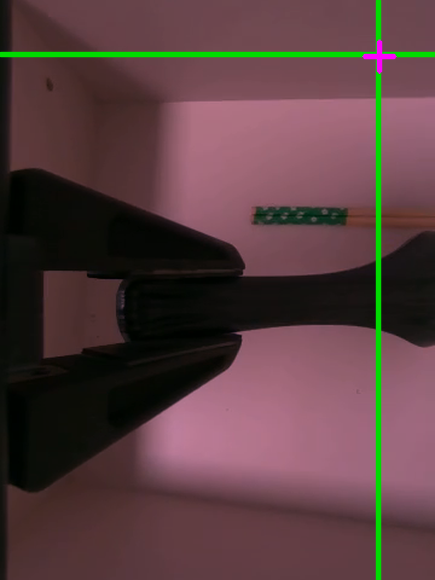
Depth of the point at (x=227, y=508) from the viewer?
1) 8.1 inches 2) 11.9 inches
2) 11.9 inches
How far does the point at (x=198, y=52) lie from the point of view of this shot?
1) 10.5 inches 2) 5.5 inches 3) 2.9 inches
1) 10.5 inches
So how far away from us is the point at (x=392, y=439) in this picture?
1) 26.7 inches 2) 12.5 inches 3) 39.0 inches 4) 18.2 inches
2) 12.5 inches
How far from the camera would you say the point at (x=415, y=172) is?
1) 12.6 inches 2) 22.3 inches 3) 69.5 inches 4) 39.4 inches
1) 12.6 inches
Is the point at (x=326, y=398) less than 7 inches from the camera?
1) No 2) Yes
1) No
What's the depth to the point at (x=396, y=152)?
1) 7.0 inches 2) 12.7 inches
2) 12.7 inches
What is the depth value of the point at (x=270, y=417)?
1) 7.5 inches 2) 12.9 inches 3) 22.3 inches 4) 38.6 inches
2) 12.9 inches
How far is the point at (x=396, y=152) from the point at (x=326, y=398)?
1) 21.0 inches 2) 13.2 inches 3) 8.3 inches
3) 8.3 inches
